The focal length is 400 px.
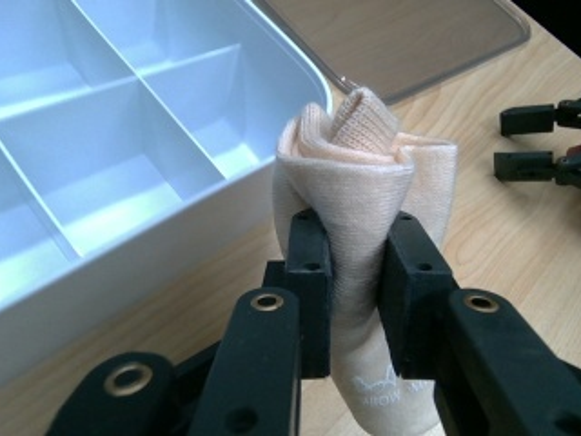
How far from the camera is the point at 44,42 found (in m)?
0.224

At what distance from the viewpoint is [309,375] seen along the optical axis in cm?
8.0

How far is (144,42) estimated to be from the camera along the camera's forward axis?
264mm

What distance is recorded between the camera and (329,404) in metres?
0.186

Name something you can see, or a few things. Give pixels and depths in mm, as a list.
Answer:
- white divided tray (91, 273): 123 mm
- rolled peach sock (364, 182): 81 mm

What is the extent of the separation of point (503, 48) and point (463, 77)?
96 mm

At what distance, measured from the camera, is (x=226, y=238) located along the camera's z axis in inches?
7.99

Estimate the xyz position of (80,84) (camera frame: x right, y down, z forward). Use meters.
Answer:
(-0.123, -0.079, 0.238)

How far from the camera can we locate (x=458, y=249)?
0.834 ft

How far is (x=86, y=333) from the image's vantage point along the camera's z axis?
175mm

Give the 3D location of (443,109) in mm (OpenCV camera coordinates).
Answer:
(131, -92, 328)

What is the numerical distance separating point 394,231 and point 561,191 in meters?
0.305

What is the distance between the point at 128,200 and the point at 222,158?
0.059m

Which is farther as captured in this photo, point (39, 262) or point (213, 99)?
point (213, 99)

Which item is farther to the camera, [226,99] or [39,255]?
[226,99]

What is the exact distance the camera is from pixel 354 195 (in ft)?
0.270

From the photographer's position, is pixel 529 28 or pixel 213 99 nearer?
pixel 213 99
